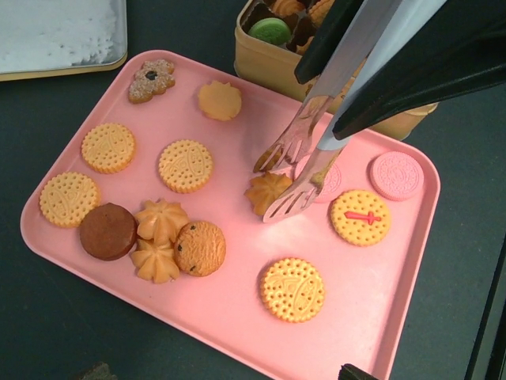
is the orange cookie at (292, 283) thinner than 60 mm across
Yes.
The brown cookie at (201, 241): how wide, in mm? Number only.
39
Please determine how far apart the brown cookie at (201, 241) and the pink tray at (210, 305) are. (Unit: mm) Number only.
49
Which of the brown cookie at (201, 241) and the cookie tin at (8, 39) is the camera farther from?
cookie tin
